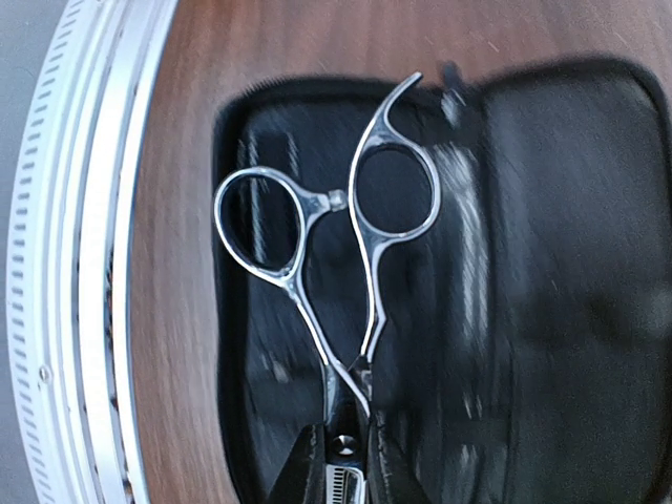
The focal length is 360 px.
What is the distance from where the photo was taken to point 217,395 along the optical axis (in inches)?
6.26

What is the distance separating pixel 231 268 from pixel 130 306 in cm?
7.2

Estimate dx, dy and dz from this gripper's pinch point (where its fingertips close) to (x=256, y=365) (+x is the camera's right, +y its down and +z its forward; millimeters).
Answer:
(-38, -4, 54)

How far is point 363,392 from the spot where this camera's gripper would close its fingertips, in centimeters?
1.6

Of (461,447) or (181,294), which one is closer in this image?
(461,447)

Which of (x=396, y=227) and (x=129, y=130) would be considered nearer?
(x=396, y=227)

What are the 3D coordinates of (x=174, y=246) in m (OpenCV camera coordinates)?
(-0.084, -0.002, 0.166)

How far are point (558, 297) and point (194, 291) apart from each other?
164 mm

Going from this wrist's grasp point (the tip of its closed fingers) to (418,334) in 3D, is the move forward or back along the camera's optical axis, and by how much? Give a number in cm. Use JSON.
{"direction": "forward", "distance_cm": 5.1}

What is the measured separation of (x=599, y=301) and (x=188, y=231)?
189 millimetres

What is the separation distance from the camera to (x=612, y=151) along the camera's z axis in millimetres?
118

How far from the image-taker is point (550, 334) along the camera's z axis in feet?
0.413

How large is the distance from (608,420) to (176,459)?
217 mm

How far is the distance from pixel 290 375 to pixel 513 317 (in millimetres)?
97

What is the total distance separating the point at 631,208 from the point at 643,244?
0.016 meters

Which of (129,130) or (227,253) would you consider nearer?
(227,253)

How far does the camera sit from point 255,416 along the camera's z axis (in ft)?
0.478

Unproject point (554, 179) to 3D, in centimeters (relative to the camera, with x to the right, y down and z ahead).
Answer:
(9.0, -3.0, 12.9)

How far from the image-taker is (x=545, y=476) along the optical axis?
0.123 metres

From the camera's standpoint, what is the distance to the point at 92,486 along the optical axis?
0.166 m

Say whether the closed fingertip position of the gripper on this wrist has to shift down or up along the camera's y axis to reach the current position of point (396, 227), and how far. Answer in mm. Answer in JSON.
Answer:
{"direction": "up", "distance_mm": 64}

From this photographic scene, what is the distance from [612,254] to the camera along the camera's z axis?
0.380 feet

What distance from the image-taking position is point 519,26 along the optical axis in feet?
0.500

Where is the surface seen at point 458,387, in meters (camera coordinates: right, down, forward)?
(0.050, 0.059, 0.139)

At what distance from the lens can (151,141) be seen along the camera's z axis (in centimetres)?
17.2
